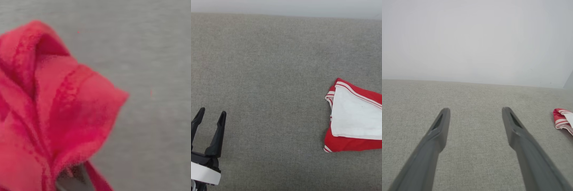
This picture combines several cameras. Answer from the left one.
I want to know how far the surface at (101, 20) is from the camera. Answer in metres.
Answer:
roughly 0.212 metres
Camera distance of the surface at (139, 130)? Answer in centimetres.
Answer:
roughly 19.5 centimetres
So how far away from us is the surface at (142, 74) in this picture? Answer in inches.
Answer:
roughly 8.1 inches
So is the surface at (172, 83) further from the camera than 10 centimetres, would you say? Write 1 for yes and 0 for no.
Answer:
1
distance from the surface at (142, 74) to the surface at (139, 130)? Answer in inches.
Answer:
roughly 1.5 inches
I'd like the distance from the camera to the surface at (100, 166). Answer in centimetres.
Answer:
roughly 18.4 centimetres
